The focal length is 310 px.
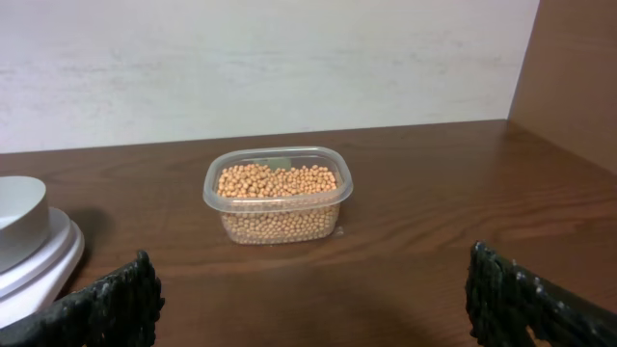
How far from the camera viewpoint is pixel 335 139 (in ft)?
1.999

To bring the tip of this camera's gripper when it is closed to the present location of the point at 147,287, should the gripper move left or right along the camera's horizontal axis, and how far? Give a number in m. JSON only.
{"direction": "left", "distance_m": 0.046}

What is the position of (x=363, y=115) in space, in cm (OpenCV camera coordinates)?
(12.1, -11.7, 64.8)

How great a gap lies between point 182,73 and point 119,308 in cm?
53.8

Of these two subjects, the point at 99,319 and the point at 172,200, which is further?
the point at 172,200

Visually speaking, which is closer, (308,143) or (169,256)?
(169,256)

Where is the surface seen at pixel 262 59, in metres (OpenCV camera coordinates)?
(-0.076, -0.201, 0.559)

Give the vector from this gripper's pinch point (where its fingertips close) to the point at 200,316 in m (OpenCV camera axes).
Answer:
(-0.094, 0.095, 0.183)

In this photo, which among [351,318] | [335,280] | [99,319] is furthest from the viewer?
[335,280]

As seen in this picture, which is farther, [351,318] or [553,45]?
[553,45]

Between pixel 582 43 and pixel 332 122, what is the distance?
0.456 metres

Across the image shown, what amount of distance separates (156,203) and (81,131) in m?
0.268

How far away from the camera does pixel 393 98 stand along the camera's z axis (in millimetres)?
642

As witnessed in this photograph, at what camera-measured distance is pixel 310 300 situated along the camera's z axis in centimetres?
29.2

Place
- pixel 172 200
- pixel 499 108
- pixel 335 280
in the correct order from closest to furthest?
pixel 335 280 → pixel 172 200 → pixel 499 108

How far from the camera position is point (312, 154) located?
406 mm

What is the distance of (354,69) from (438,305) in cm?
44.6

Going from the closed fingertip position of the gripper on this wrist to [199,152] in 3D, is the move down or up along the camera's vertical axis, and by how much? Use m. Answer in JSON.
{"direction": "up", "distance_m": 0.069}

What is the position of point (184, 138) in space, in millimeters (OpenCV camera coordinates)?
(-233, -64, 602)

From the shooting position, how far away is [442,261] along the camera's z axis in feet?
1.093

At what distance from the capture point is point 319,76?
0.592 metres

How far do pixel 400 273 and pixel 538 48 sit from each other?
59.4cm

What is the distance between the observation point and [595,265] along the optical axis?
32.7 centimetres

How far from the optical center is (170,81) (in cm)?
54.7

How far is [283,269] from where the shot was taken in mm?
325

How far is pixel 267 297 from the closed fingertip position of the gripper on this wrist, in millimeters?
220

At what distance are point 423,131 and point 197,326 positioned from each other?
1.793 feet
